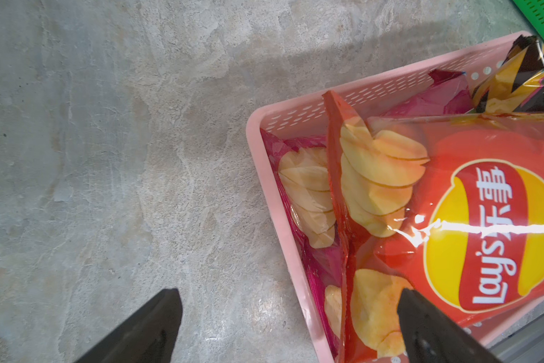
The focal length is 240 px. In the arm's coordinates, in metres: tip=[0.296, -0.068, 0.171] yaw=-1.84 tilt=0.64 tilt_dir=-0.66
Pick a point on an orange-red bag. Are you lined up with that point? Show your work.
Orange-red bag: pixel (469, 201)
Going straight down, the gripper lands at: (250, 232)
Gap right in the picture: about 0.092 m
Gap up in the picture: about 0.035 m
Picture right, in the arm's axes = (cos(yaw), sin(yaw)) = (cos(-1.84), sin(-1.84)) = (-0.266, -0.964)
Picture up, in the arm's axes = (-sin(yaw), cos(yaw)) = (0.964, -0.266)
Move = gap right * picture right + gap up * picture up = 0.092 * (-0.266, -0.964) + 0.035 * (0.964, -0.266) = (0.009, -0.098) m
Target = tip + move = (0.296, -0.068) + (0.009, -0.098) = (0.305, -0.166) m
Distance to move = sqrt(0.009^2 + (-0.098)^2) = 0.098 m
Lined up (within 0.02 m)? 0.098 >= 0.02, so no
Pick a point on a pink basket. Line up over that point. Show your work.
Pink basket: pixel (296, 117)
Going straight down, the gripper lands at: (250, 232)
Gap right in the picture: about 0.030 m
Gap up in the picture: about 0.098 m
Picture right, in the arm's axes = (cos(yaw), sin(yaw)) = (cos(-1.84), sin(-1.84)) = (-0.266, -0.964)
Picture up, in the arm's axes = (-sin(yaw), cos(yaw)) = (0.964, -0.266)
Move = gap right * picture right + gap up * picture up = 0.030 * (-0.266, -0.964) + 0.098 * (0.964, -0.266) = (0.086, -0.055) m
Target = tip + move = (0.296, -0.068) + (0.086, -0.055) = (0.382, -0.123) m
Distance to move = sqrt(0.086^2 + (-0.055)^2) = 0.102 m
Lined up before moving (within 0.02 m)? 0.102 >= 0.02, so no
